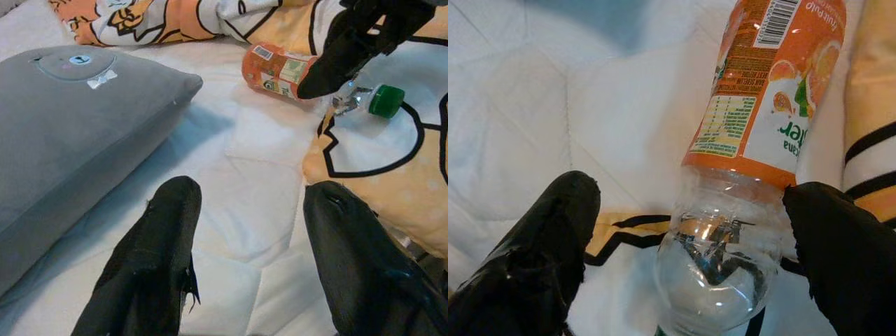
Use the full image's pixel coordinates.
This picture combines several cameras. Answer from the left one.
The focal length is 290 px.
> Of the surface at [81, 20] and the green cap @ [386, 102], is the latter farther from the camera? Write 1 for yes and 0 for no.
0
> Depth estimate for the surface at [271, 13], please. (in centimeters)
39.7 cm.
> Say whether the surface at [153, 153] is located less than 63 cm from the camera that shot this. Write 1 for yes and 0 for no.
1
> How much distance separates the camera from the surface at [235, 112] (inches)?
15.0 in.
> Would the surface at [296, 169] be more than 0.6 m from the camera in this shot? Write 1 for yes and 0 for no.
0
